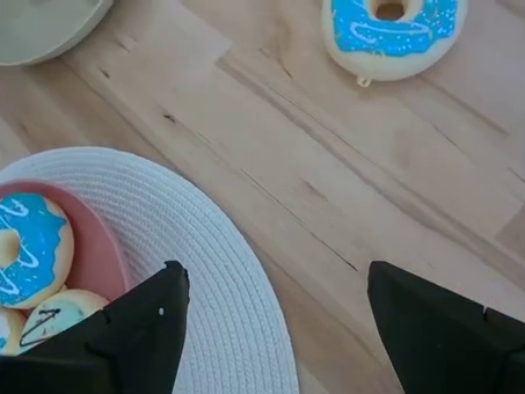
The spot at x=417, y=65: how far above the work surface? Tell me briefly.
The spot at x=417, y=65 is 20 millimetres above the work surface.
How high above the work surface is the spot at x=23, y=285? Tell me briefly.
Relative to the work surface, the height of the spot at x=23, y=285 is 41 millimetres.
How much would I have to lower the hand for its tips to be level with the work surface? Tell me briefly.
The fingertips are 135 millimetres off the work surface.
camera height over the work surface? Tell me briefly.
The camera is 244 millimetres above the work surface.
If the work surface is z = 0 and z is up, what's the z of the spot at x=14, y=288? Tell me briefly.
Relative to the work surface, the height of the spot at x=14, y=288 is 41 millimetres.
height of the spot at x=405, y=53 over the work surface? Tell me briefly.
The spot at x=405, y=53 is 27 millimetres above the work surface.
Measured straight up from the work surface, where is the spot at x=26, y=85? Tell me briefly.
Relative to the work surface, the height of the spot at x=26, y=85 is 0 millimetres.
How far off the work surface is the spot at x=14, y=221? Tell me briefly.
Relative to the work surface, the height of the spot at x=14, y=221 is 41 millimetres.
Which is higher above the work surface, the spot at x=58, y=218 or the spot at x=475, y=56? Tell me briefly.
The one that's higher is the spot at x=58, y=218.
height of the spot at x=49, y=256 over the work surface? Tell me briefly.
Measured up from the work surface, the spot at x=49, y=256 is at 39 millimetres.
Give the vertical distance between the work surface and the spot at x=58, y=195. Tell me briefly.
The spot at x=58, y=195 is 29 millimetres above the work surface.
